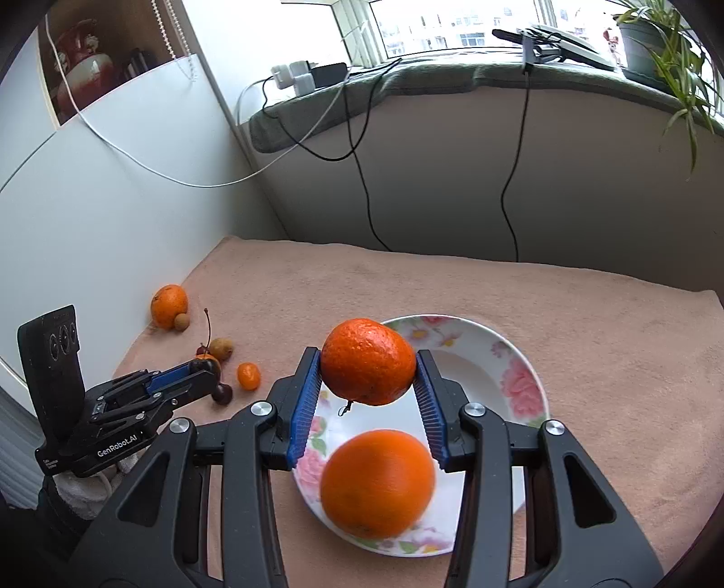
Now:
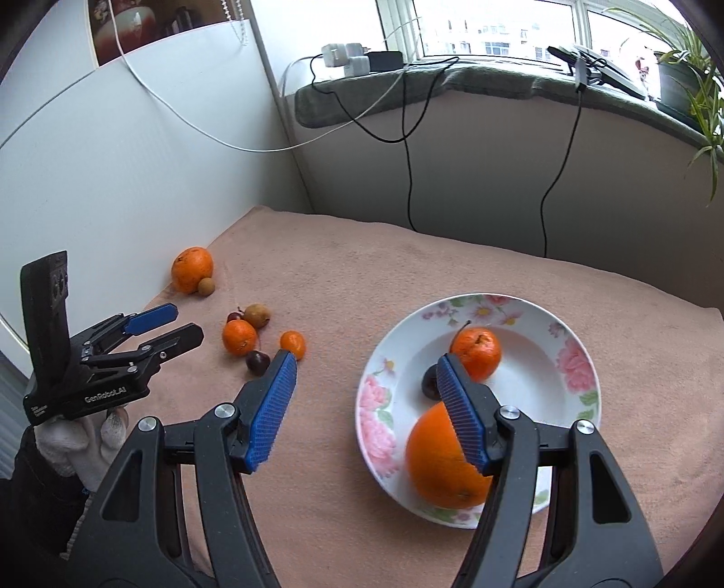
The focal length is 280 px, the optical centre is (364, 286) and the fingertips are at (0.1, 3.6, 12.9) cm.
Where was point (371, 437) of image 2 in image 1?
[305, 464]
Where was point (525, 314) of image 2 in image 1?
[465, 333]
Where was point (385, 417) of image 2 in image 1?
[319, 444]
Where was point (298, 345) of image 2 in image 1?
[252, 375]
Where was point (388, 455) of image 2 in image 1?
[319, 481]
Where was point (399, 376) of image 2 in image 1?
[334, 404]
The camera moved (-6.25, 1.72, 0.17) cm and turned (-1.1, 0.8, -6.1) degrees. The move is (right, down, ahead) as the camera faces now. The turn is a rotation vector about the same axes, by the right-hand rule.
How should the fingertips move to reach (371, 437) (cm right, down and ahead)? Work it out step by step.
In image 1: (305, 464)
Lens distortion: too large to triangulate
Depth ≈ 16.5 cm
Right of the camera ≈ 0.5 cm
Down from the camera ≈ 10.0 cm
From the fingertips = (right, down, depth) − fingertips = (0.5, 10.0, 16.5) − (0.1, 3.6, 12.9) = (0.4, 6.4, 3.6) cm
Between the fingers? no
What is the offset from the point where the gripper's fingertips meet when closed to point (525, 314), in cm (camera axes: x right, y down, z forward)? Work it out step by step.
In image 1: (465, 333)
Lens distortion: too large to triangulate
Depth ≈ 20.0 cm
Right of the camera ≈ 13.2 cm
Down from the camera ≈ 2.3 cm
From the fingertips = (right, down, depth) − fingertips = (13.2, 2.3, 20.0) − (0.1, 3.6, 12.9) = (13.1, -1.3, 7.1) cm
Between the fingers? no
